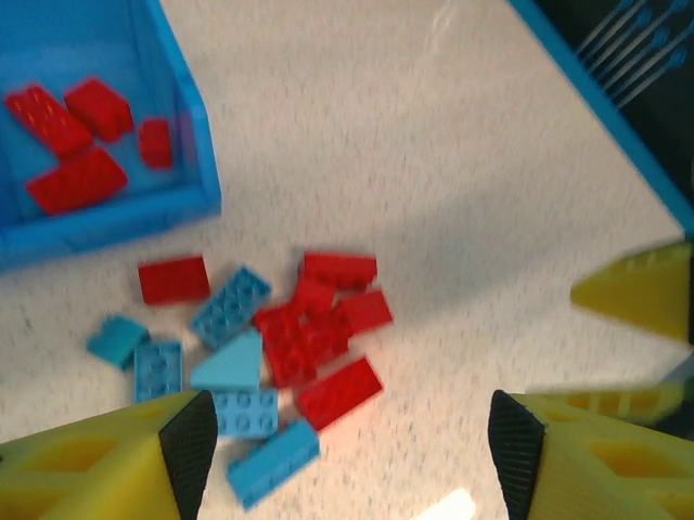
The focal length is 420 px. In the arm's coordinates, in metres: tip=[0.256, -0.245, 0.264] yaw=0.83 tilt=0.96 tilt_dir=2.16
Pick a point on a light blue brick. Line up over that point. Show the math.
Light blue brick: at (157, 360)
Spot straight below the gripper: (246, 446)
Error right in the image ≈ -0.070 m
Error up in the image ≈ 0.054 m
Image right, in the arm's axes = (cos(yaw), sin(yaw)) = (cos(0.83), sin(0.83)) = (0.675, 0.738)
Image up, in the arm's axes = (-sin(yaw), cos(yaw)) = (-0.738, 0.675)
Move = error right × image right + error up × image up = -0.070 × (0.675, 0.738) + 0.054 × (-0.738, 0.675) = (-0.087, -0.015) m
Target = tip + move = (0.256, -0.245) + (-0.087, -0.015) = (0.169, -0.260) m
Length of the move = √((-0.087)² + (-0.015)²) = 0.088 m
Lined up already (within 0.02 m)? 0.088 ≥ 0.02, so no
